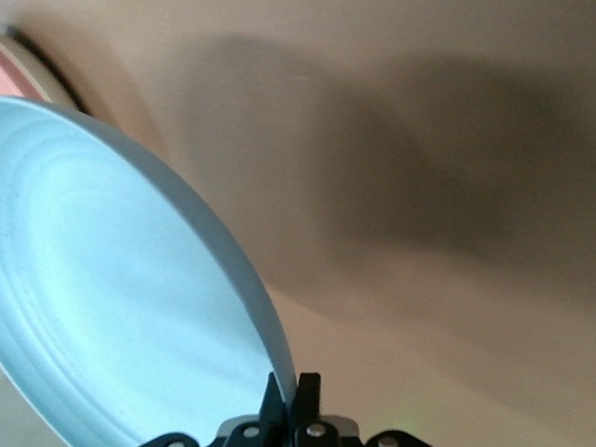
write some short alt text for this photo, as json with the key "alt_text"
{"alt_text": "a black robot gripper pinching the edge of a pale blue dish over a tan surface with soft shadows"}
Out of point (252, 1) and point (26, 182), which one is the farther away?
point (252, 1)
what is distance of point (520, 66) to the camera
Give it in inches. Roughly is fine. Digits only.
6
Out of point (84, 175) and the point at (98, 289), which is closer in?
point (84, 175)
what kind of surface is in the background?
a plain, smooth tan surface
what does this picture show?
a black gripper is holding the rim of a round, light blue plate-like dish above a plain beige-brown surface, with part of a pinkish round object at the left edge.
I'd like to know the distance between point (26, 182) and the point at (98, 289). Give it in inches. Roughly is fine. Digits only.
2
